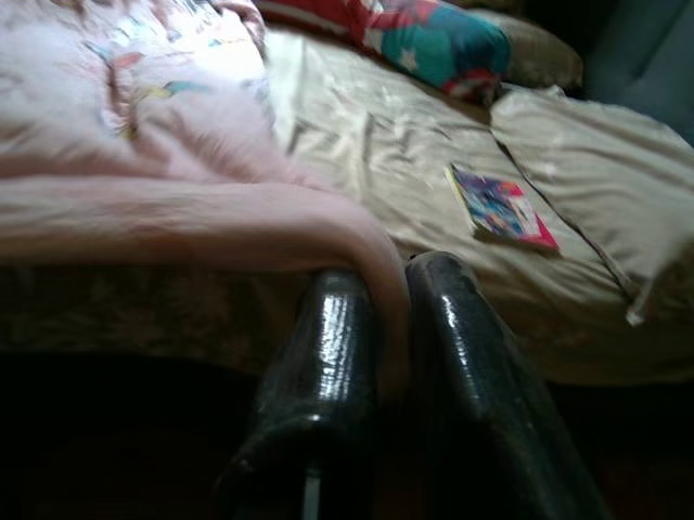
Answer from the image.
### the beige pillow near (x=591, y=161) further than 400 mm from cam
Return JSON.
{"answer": true}

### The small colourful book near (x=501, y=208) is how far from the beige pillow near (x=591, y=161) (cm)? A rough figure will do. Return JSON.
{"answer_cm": 24}

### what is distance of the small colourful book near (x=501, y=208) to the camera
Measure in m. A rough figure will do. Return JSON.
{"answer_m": 0.75}

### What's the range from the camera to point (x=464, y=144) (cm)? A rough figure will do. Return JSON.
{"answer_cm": 98}

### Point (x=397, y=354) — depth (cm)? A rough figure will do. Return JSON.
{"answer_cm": 7}

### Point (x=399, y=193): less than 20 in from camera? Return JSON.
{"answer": false}

